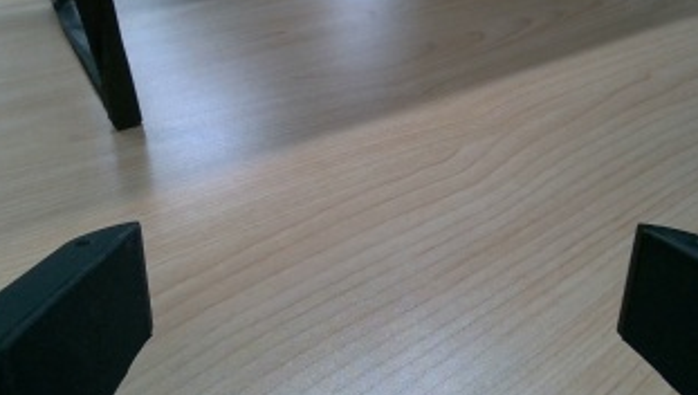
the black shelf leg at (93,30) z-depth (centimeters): 25.6
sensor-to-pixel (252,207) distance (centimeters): 24.4
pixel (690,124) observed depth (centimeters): 32.8
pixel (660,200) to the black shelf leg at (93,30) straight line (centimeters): 31.9
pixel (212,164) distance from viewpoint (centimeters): 26.8
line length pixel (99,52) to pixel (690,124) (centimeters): 37.0
